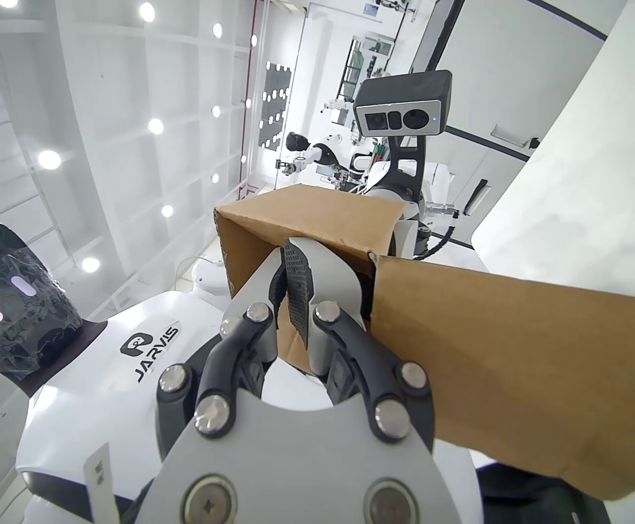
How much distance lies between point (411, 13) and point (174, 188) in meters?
5.891

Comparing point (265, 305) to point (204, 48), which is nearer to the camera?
point (265, 305)

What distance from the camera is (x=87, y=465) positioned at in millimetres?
214

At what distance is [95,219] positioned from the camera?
11.545 ft

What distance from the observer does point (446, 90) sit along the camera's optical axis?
152mm

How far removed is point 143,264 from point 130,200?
1213 mm

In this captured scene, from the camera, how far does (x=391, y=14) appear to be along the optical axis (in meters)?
4.683

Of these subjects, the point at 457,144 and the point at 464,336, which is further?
the point at 457,144

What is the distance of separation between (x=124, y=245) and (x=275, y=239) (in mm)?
4925

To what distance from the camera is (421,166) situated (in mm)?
236

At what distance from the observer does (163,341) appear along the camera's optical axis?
29.5cm

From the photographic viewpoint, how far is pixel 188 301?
0.376m

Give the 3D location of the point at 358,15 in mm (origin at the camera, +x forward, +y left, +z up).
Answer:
(4858, -1105, 5278)

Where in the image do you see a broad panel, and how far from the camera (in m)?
[496,358], 0.082 m

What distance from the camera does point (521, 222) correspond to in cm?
45.5

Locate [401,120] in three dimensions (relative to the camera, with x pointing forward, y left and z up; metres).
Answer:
(0.179, -0.071, 0.105)

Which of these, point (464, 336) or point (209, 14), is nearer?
point (464, 336)

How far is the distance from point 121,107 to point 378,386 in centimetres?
476.3
